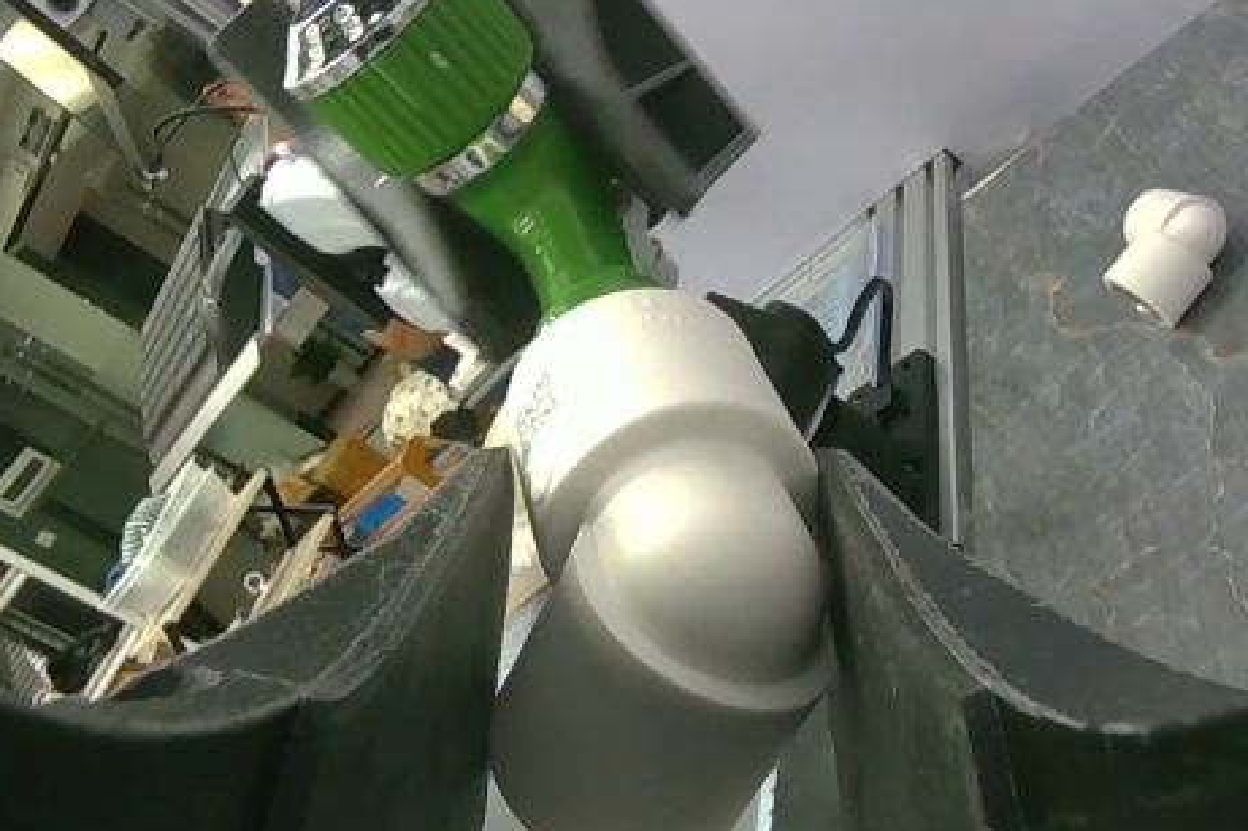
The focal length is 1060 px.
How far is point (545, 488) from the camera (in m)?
0.125
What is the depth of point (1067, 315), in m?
0.552
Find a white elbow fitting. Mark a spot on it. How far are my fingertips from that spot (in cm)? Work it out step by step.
Where the fingertips would meet: pixel (666, 469), depth ≈ 14.9 cm
White elbow fitting: pixel (1176, 231), depth ≈ 47.1 cm
Forward = object depth - fingertip depth = 47.1 - 14.9 = 32.2 cm
Right of the fingertips ≈ 22.3 cm
Down from the fingertips ≈ -6.1 cm
Distance = √(forward² + right² + down²) = √(32.2² + 22.3² + (-6.1)²) = 39.6 cm
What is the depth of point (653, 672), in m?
0.111
